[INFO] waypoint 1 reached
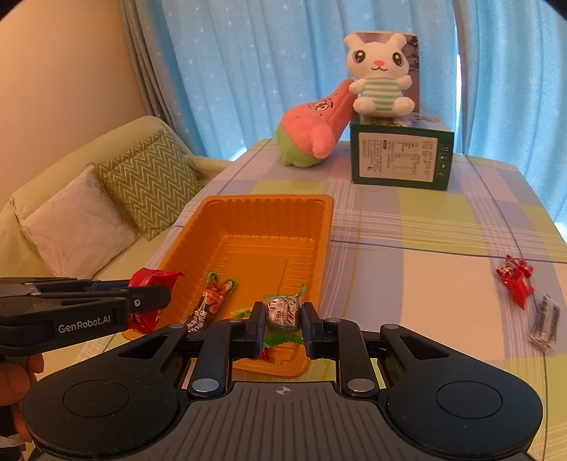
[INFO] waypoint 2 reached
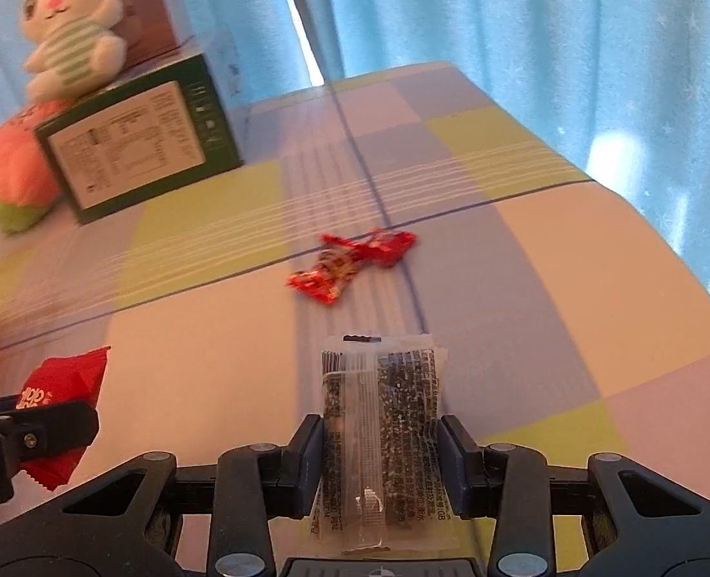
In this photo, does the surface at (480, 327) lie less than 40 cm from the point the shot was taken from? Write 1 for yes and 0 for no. 1
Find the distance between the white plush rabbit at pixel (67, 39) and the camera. 38.5 cm.
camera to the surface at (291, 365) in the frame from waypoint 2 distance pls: 26.9 cm.
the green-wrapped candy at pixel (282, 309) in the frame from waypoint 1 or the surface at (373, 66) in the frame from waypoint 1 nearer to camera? The green-wrapped candy at pixel (282, 309) in the frame from waypoint 1.
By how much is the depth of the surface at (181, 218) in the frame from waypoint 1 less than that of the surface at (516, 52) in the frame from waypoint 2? 12.9 cm.
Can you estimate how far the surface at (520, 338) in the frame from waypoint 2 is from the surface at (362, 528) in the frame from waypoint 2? 15.5 cm.
